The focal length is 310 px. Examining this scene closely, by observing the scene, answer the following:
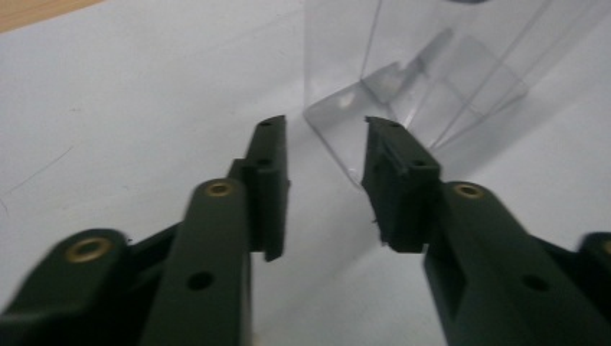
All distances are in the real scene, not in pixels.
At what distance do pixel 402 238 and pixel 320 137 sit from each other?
8.6 cm

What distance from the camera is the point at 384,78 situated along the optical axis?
0.182 meters

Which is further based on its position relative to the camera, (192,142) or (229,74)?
(229,74)

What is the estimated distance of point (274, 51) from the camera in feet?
0.629

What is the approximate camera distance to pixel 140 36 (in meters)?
0.195

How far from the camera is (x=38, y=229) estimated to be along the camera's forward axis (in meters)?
0.139

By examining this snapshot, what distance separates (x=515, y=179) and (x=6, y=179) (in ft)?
0.820

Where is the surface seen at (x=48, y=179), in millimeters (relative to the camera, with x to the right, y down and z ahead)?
(-125, 3, 150)

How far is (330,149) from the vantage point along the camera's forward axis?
0.530 ft

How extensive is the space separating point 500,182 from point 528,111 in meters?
0.052

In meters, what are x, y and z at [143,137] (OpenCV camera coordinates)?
(-0.084, -0.019, 0.162)

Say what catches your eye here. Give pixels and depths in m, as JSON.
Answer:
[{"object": "box", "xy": [346, 136], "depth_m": 0.165}]

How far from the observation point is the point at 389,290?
13.2 centimetres

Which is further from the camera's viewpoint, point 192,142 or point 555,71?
point 555,71

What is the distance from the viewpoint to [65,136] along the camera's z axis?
0.530 ft

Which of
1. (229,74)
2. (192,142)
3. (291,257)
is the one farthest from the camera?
(229,74)

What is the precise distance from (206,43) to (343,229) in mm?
141

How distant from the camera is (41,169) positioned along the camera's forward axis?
0.500ft
